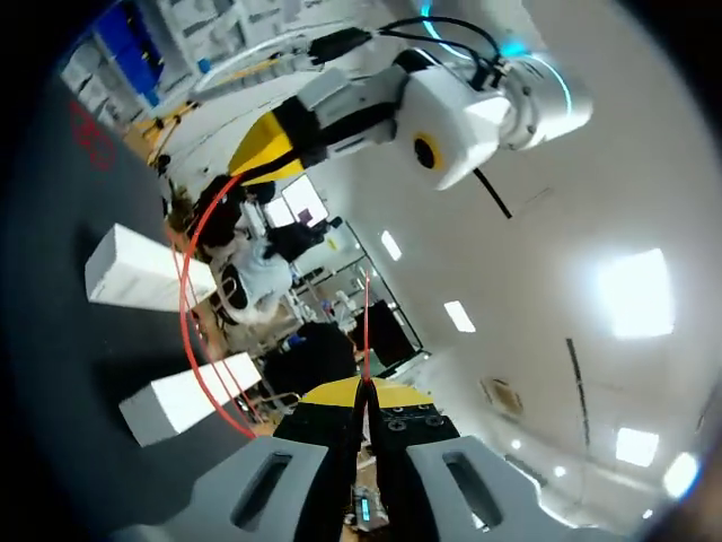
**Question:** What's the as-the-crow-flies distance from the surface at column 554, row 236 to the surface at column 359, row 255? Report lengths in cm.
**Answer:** ~498 centimetres

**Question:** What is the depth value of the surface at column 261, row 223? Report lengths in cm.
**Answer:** ~222 centimetres

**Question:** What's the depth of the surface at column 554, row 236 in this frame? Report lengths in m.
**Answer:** ~1.38 metres

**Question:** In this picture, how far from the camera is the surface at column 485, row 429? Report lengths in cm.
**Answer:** ~414 centimetres

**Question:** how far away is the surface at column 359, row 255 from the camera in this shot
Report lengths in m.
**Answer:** ~6.08 metres

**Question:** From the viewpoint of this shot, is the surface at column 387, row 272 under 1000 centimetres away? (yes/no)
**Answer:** yes

